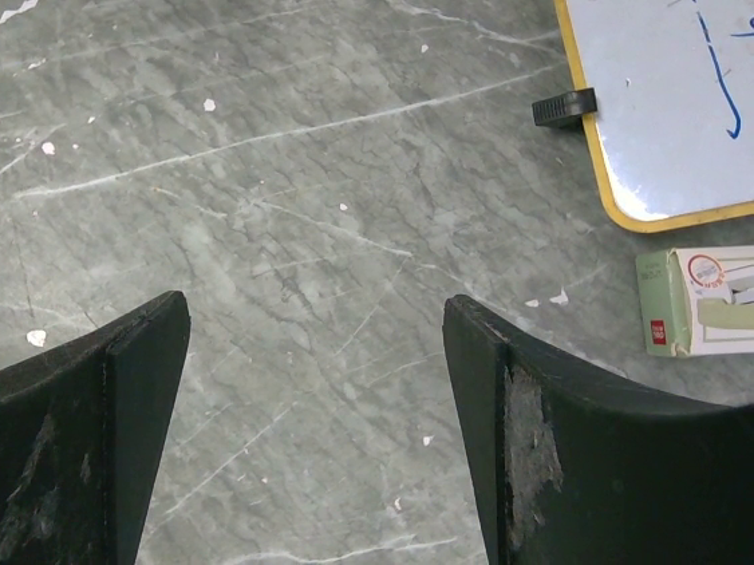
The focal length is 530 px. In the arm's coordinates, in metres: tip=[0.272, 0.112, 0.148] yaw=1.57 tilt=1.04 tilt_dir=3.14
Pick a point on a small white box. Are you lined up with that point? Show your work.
Small white box: at (698, 301)
Spot straight below the gripper: (326, 310)
Error right in the image ≈ 0.182 m
Error up in the image ≈ 0.004 m
Image right, in the arm's axes = (cos(yaw), sin(yaw)) = (cos(1.57), sin(1.57)) = (0.001, 1.000)
Image up, in the arm's axes = (-sin(yaw), cos(yaw)) = (-1.000, 0.001)
Move = error right · image right + error up · image up = 0.182 · (0.001, 1.000) + 0.004 · (-1.000, 0.001) = (-0.004, 0.182) m
New position = tip + move = (0.272, 0.112) + (-0.004, 0.182) = (0.268, 0.294) m
Length of the move = √((-0.004)² + 0.182²) = 0.182 m
Lined up (within 0.02 m)? 0.182 ≥ 0.02, so no
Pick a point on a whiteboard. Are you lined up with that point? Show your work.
Whiteboard: at (660, 43)
Spot straight below the gripper: (326, 310)
Error right in the image ≈ 0.169 m
Error up in the image ≈ 0.134 m
Image right, in the arm's axes = (cos(yaw), sin(yaw)) = (cos(1.57), sin(1.57)) = (0.001, 1.000)
Image up, in the arm's axes = (-sin(yaw), cos(yaw)) = (-1.000, 0.001)
Move = error right · image right + error up · image up = 0.169 · (0.001, 1.000) + 0.134 · (-1.000, 0.001) = (-0.134, 0.169) m
New position = tip + move = (0.272, 0.112) + (-0.134, 0.169) = (0.138, 0.281) m
Length of the move = √((-0.134)² + 0.169²) = 0.216 m
Lined up (within 0.02 m)? 0.216 ≥ 0.02, so no
